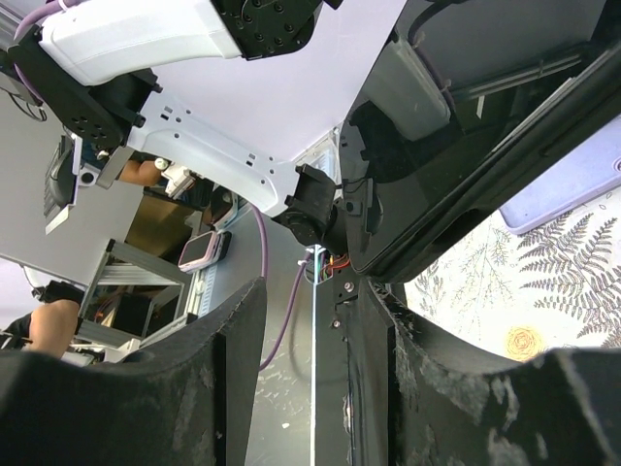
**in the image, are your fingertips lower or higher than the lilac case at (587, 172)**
lower

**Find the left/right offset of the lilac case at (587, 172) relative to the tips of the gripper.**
27.4 centimeters to the right

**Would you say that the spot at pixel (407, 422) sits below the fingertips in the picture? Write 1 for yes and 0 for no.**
1

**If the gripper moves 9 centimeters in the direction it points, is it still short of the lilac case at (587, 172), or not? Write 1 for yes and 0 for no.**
1

